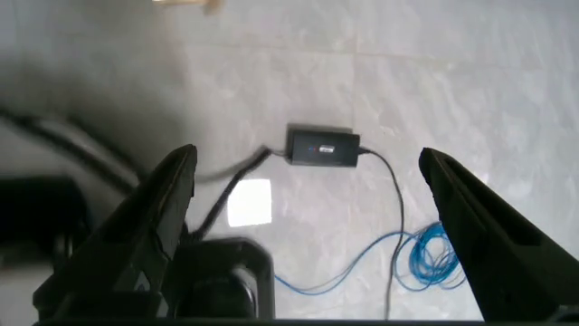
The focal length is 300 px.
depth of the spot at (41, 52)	0.647 m
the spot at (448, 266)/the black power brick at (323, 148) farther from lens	the spot at (448, 266)
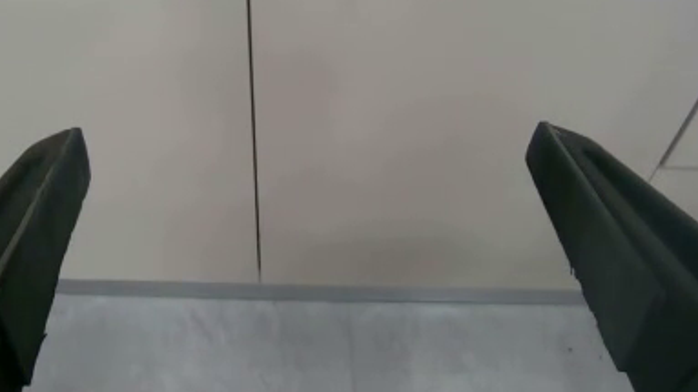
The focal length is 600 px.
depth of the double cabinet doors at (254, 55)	0.490 m
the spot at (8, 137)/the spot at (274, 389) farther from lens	the spot at (274, 389)
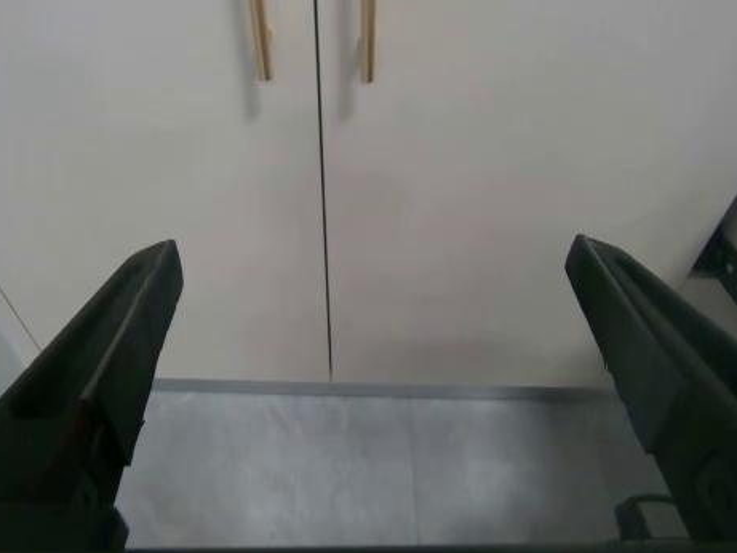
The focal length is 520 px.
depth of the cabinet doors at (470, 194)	0.500 m
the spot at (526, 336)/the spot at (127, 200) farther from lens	the spot at (526, 336)
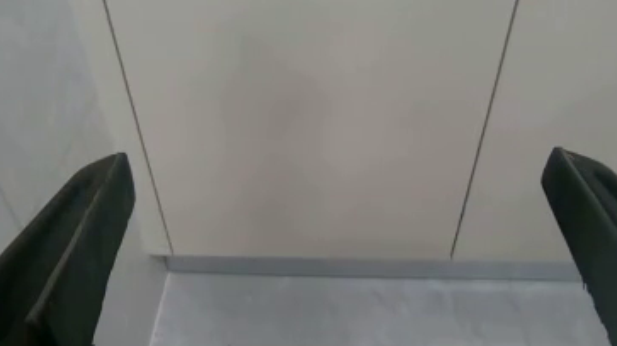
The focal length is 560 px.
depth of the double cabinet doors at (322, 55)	0.566 m
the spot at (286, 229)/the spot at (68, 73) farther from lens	the spot at (286, 229)
